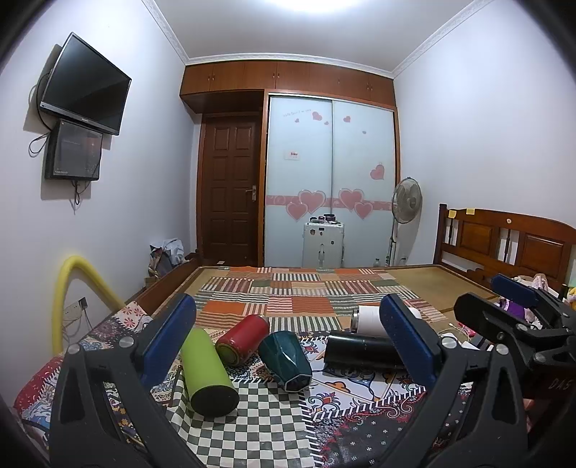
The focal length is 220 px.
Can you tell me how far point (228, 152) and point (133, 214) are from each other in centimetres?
163.7

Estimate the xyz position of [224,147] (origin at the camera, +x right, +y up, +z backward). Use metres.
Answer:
(-0.863, 1.136, -2.724)

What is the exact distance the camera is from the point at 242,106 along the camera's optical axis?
2.46 metres

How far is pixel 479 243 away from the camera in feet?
3.64

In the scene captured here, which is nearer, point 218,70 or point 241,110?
point 218,70

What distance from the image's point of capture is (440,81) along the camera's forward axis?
128.3cm

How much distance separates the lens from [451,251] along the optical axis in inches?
55.56

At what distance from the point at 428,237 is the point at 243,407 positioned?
207.7 cm

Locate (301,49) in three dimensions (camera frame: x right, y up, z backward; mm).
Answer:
(137, 2007, -1825)

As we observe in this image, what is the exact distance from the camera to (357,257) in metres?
2.38

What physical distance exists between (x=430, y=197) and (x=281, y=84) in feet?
6.30

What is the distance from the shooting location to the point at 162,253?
1.73 meters

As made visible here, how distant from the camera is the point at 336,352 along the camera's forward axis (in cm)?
31.4

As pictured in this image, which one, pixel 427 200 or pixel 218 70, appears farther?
pixel 218 70

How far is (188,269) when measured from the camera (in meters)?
1.22

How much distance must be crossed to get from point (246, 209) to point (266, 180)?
2.425 feet

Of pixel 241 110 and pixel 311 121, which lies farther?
pixel 241 110

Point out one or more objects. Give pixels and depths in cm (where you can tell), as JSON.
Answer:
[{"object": "yellow foam tube", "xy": [59, 295]}, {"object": "fan", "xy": [407, 201], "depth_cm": 178.5}, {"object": "white case", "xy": [322, 244], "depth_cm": 195.1}, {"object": "black bottle", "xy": [360, 351], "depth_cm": 30.2}, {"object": "teal faceted cup", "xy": [285, 360], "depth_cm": 27.7}, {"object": "red cup", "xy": [242, 339], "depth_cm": 33.8}]
